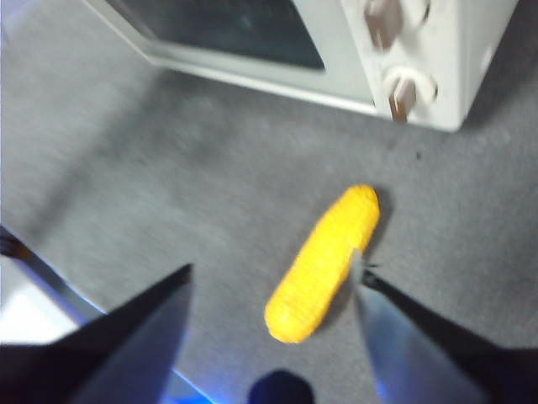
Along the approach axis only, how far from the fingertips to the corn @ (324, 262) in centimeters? 13.2 centimeters.
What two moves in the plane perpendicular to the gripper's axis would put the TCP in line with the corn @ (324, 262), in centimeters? 3.7 centimeters right, then 7.3 centimeters down.
